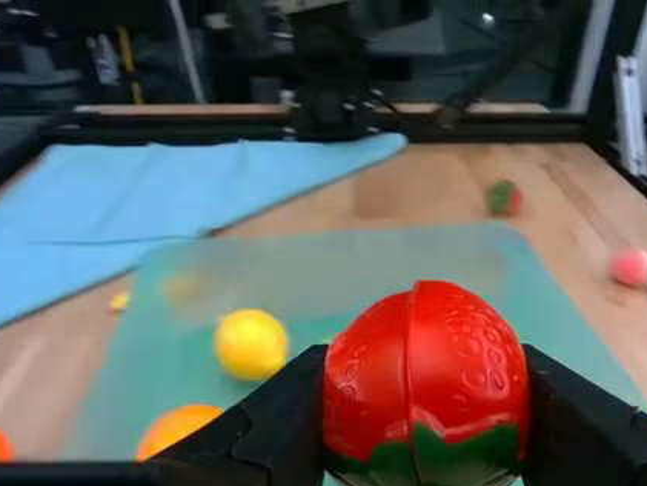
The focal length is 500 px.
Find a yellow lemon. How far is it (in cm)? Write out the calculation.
Location: (251, 332)
Endpoints: (214, 345), (288, 345)
Apparent size = 288 - 214 = 74 px
Real size ≈ 4.4 cm
Depth = focal length * real size / apparent size = 500 * 4.4 / 74 = 29.7 cm
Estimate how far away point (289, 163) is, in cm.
59.1
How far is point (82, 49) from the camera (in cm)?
202.0
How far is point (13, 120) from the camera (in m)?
3.034
